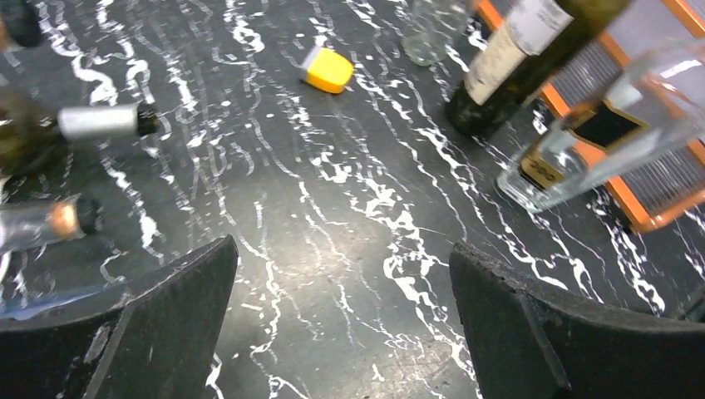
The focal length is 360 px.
> With x growing to the right, is centre_x minus the wine bottle at x=37, y=129's x less than zero?
no
> If the wine bottle at x=37, y=129 were pushed toward the left edge of the photo, would it get horizontally farther from the small yellow block at x=327, y=68?
yes
